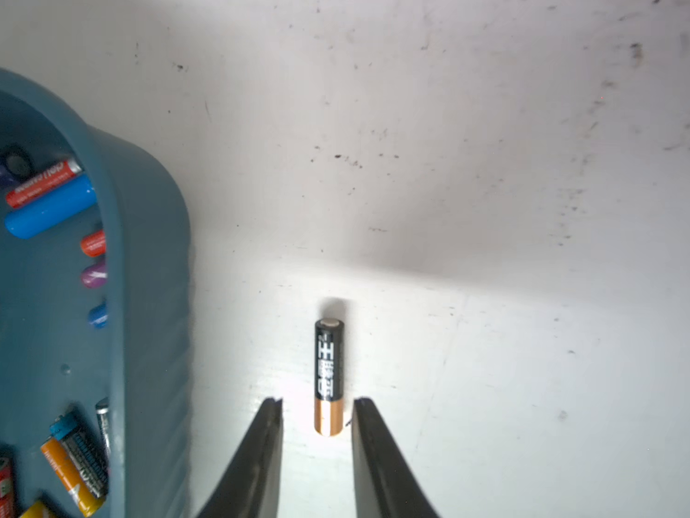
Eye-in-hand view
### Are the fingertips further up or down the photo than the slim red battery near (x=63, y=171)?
down

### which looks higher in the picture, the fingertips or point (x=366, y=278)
point (x=366, y=278)

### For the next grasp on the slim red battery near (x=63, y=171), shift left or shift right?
left

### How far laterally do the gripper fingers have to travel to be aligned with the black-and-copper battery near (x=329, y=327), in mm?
8 to the right

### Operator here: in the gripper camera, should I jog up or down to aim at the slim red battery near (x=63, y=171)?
up

